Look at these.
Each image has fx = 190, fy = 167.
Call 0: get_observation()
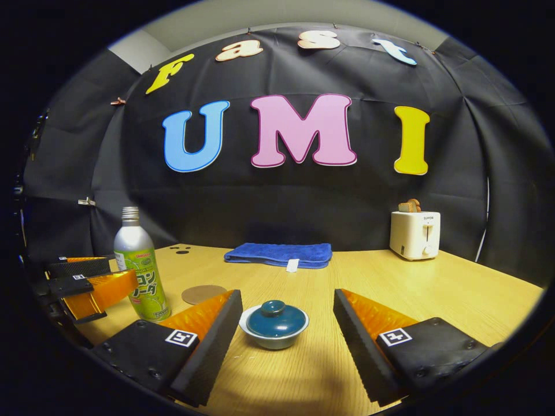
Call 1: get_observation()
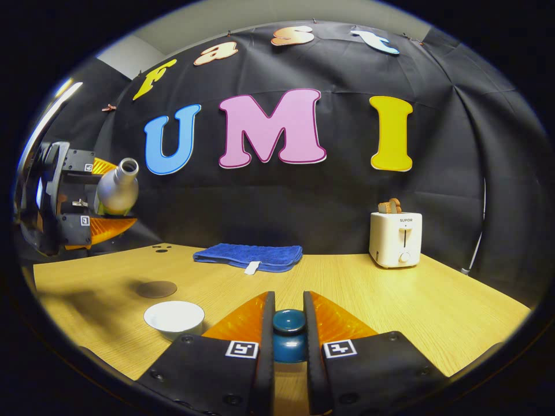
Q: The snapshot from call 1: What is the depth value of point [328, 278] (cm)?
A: 41.9 cm
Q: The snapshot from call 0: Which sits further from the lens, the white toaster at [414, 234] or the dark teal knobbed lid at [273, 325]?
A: The white toaster
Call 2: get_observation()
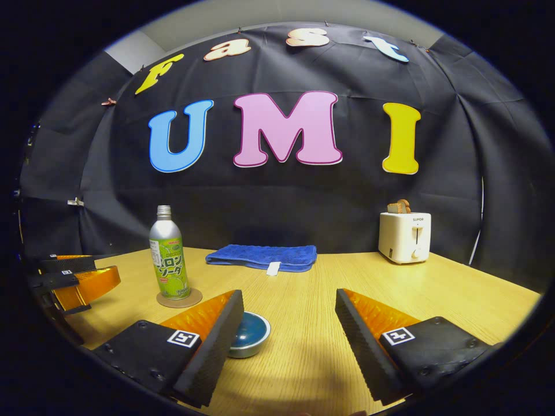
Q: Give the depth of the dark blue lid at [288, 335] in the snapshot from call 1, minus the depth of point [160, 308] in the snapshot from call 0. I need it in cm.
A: -11.0 cm
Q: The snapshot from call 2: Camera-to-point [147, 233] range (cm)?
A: 74.2 cm
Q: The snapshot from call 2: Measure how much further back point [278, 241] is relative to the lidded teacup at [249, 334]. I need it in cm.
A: 53.8 cm
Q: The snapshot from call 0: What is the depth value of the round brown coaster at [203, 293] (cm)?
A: 32.0 cm
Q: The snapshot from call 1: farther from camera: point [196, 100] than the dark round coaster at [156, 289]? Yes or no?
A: Yes
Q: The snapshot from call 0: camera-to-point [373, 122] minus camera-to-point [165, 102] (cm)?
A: -10.1 cm
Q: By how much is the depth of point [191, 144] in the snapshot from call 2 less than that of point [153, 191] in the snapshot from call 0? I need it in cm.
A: 12.1 cm
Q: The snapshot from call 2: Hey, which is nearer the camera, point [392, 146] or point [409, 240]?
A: Point [409, 240]
